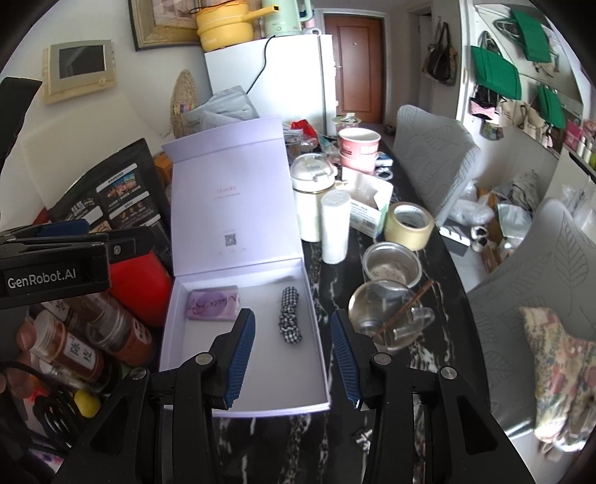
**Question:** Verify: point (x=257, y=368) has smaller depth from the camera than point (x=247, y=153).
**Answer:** yes

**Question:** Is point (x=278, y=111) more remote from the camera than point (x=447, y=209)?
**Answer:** yes

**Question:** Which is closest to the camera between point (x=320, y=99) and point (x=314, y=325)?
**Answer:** Point (x=314, y=325) is closer.

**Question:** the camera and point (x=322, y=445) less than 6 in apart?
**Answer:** no

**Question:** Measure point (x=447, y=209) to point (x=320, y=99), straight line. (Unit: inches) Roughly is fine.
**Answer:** Estimated: 26 in.

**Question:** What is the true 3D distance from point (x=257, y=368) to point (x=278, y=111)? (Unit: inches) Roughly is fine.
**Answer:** Best guess: 36 in.

